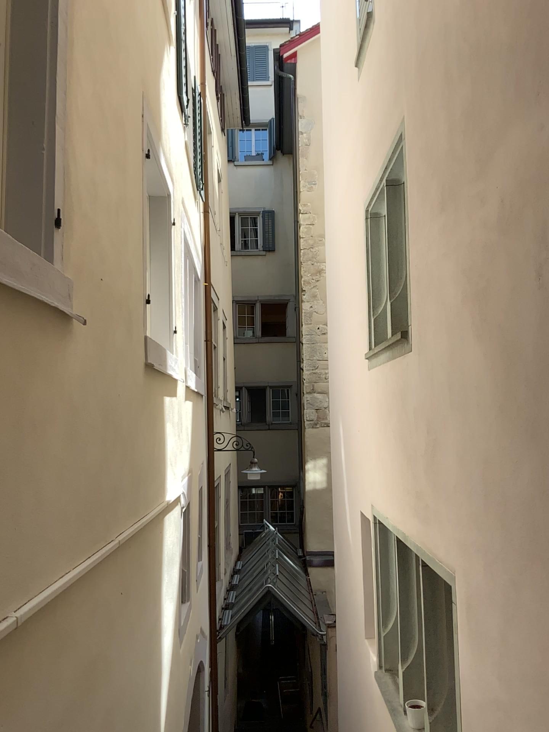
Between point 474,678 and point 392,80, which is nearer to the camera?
point 474,678

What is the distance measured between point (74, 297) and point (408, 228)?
85.4 inches

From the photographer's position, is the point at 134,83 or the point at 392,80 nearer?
the point at 134,83

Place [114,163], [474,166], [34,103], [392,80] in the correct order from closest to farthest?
[34,103] → [474,166] → [114,163] → [392,80]

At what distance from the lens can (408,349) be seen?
3.78m

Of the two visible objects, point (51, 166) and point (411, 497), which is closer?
point (51, 166)

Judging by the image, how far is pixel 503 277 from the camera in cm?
226

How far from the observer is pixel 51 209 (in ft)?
7.02

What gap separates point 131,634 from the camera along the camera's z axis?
316 centimetres

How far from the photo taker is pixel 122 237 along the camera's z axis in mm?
3035

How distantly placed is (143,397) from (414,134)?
2176 mm

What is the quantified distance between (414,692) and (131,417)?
246 cm

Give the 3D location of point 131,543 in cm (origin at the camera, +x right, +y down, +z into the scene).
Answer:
(-75, 94, 318)

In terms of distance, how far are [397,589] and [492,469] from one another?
195 cm

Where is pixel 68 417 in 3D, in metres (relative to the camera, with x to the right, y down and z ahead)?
(-0.76, 0.20, 2.23)

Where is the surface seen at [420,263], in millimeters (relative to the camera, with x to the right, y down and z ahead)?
(814, -567, 3428)

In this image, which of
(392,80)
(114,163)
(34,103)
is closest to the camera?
(34,103)

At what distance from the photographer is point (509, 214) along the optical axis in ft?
7.18

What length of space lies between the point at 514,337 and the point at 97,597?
1.94 metres

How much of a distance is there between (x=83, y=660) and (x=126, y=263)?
5.95 ft

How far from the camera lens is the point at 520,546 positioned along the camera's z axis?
2.12 m

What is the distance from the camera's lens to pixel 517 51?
2.08 metres

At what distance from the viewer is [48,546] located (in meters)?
2.01
